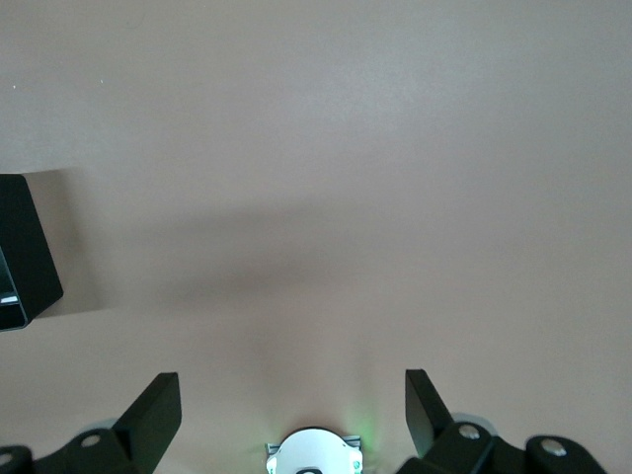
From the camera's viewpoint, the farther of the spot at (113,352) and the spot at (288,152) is the spot at (113,352).
